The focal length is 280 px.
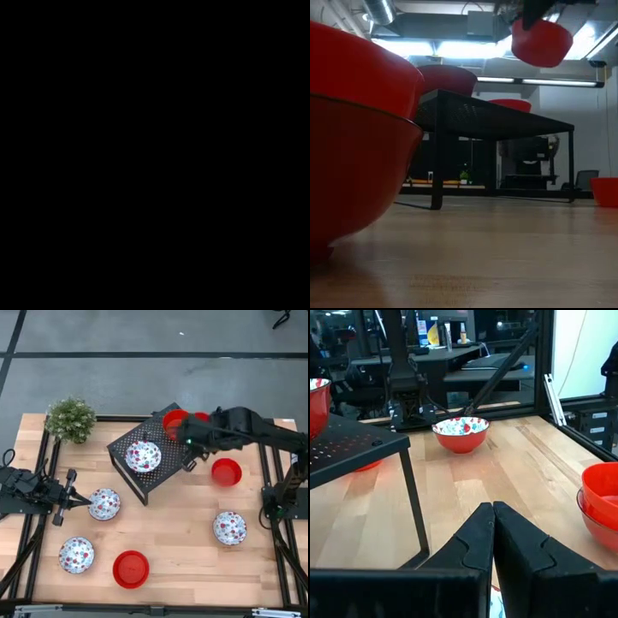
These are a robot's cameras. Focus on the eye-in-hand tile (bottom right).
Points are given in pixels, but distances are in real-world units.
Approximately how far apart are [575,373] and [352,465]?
3474 millimetres

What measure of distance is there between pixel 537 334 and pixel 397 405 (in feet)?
1.347

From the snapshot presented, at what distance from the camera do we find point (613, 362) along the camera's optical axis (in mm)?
792

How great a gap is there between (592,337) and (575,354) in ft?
0.763

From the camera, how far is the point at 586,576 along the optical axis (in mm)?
39

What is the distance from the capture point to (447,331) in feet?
4.717

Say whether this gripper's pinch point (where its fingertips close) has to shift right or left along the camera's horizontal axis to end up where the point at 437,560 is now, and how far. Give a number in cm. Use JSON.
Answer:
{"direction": "left", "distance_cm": 1.8}

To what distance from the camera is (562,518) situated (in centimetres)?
36.8

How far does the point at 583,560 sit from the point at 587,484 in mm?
282

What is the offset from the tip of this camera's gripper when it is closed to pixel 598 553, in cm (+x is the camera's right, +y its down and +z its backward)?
(14.0, 8.1, -19.8)

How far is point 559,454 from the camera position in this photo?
555 mm

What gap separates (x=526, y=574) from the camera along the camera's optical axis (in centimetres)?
6.3

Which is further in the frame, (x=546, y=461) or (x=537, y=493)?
(x=546, y=461)

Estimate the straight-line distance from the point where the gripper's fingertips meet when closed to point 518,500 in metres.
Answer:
0.314

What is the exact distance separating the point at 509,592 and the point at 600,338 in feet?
11.864

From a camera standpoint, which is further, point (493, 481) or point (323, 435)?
point (493, 481)

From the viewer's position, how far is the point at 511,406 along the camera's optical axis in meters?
0.830

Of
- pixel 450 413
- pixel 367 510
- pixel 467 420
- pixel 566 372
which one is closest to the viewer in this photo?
pixel 367 510

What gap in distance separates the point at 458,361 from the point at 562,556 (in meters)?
1.260

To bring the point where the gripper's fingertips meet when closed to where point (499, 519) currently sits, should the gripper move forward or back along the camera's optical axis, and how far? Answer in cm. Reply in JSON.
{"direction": "back", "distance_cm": 2.2}

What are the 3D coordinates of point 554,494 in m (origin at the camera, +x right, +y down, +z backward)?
(0.139, 0.047, -0.423)

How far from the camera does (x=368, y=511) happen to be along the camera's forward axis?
42.3cm

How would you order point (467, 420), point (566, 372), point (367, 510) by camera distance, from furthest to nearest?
1. point (566, 372)
2. point (467, 420)
3. point (367, 510)

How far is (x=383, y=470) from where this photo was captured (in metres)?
0.548

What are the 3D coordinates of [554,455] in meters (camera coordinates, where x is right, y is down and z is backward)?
(0.180, -0.016, -0.548)

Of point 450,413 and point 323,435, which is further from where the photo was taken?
point 450,413

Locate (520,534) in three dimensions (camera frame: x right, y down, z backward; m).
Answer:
(0.015, 0.019, -0.076)
